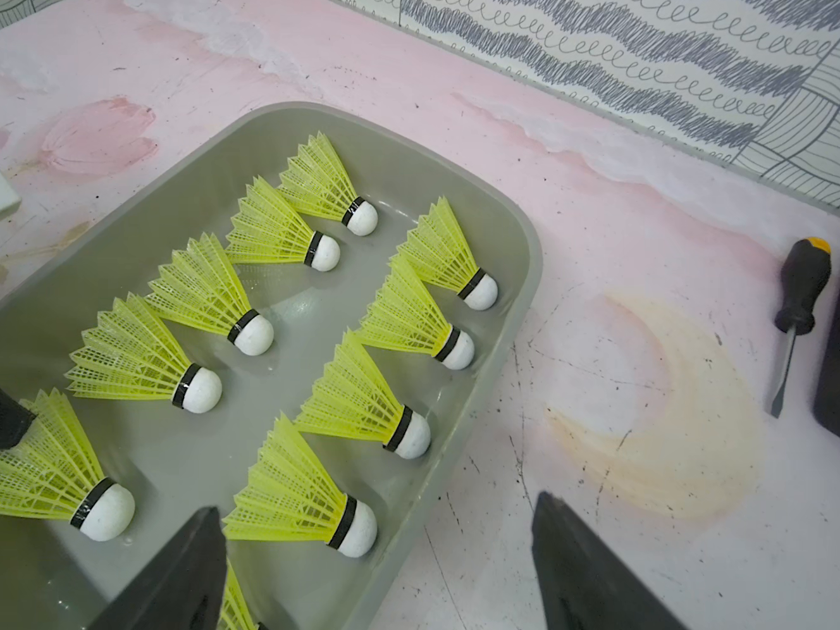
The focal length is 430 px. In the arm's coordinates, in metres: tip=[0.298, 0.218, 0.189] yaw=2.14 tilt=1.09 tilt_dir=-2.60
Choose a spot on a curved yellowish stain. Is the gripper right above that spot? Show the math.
Curved yellowish stain: pixel (653, 439)
Going straight down, the gripper lands at: (361, 576)
Gap right in the picture ≈ 0.189 m
Gap up in the picture ≈ 0.073 m
Picture right, in the arm's axes = (cos(yaw), sin(yaw)) = (cos(2.14), sin(2.14)) = (-0.539, 0.842)
Picture up, in the arm's axes = (-sin(yaw), cos(yaw)) = (-0.842, -0.539)
Move = gap right × picture right + gap up × picture up = 0.189 × (-0.539, 0.842) + 0.073 × (-0.842, -0.539) = (-0.163, 0.120) m
New position = tip + move = (0.298, 0.218) + (-0.163, 0.120) = (0.135, 0.338) m
Distance to move = √((-0.163)² + 0.120²) = 0.202 m
Lined up (within 0.02 m)? 0.202 ≥ 0.02, so no
